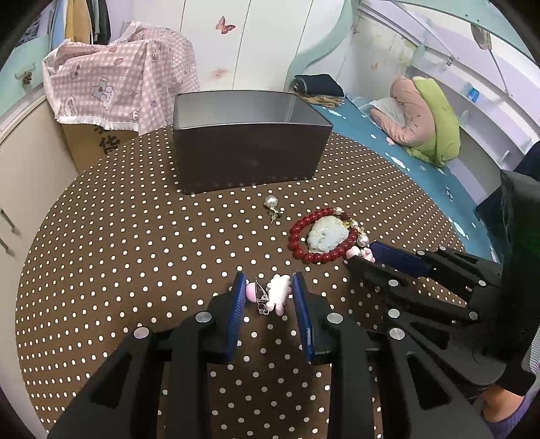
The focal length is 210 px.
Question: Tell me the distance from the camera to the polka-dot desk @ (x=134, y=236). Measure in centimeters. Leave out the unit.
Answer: 14.7

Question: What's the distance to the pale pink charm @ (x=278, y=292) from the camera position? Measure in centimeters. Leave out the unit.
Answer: 13.1

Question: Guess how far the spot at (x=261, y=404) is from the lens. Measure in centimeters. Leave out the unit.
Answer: 9.4

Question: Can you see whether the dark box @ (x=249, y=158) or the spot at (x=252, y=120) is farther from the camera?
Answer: spot at (x=252, y=120)

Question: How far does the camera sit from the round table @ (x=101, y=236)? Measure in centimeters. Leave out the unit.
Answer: 13.7

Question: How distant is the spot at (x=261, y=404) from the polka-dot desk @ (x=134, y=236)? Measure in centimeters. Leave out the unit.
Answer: 15.6

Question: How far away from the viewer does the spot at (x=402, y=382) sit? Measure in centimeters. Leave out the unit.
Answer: 4.0

